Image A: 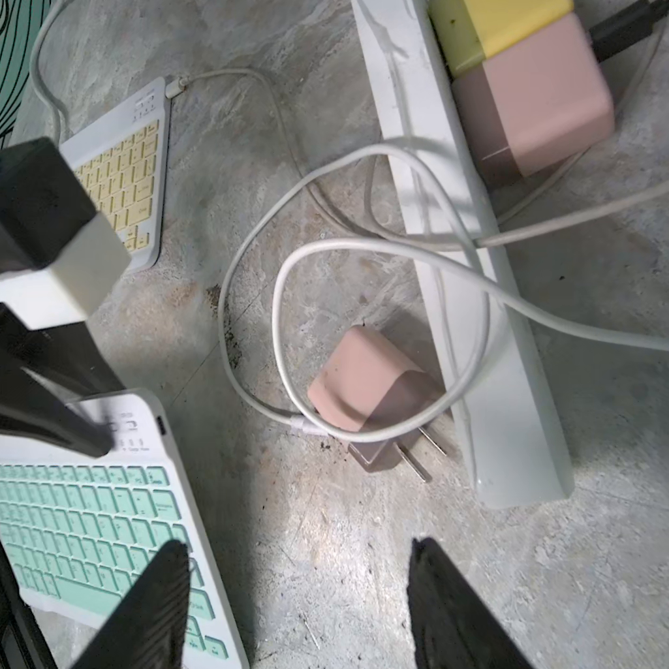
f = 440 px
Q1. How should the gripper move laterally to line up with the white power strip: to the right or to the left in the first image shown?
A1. Right.

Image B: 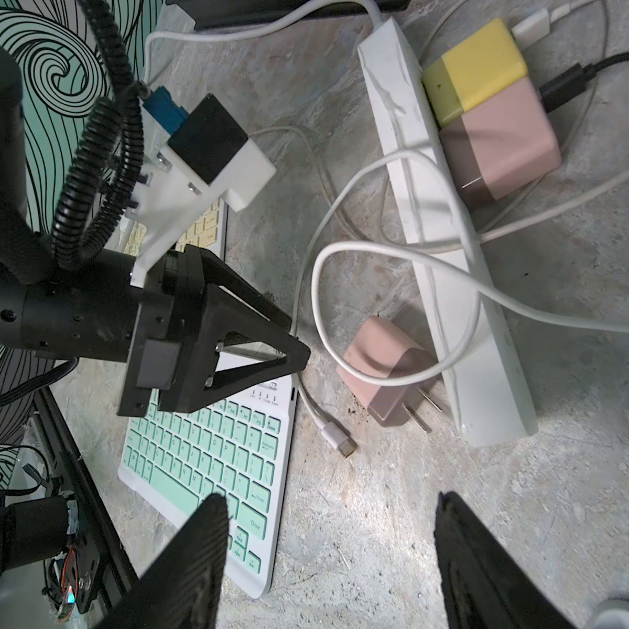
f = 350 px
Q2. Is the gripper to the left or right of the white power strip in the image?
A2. Left.

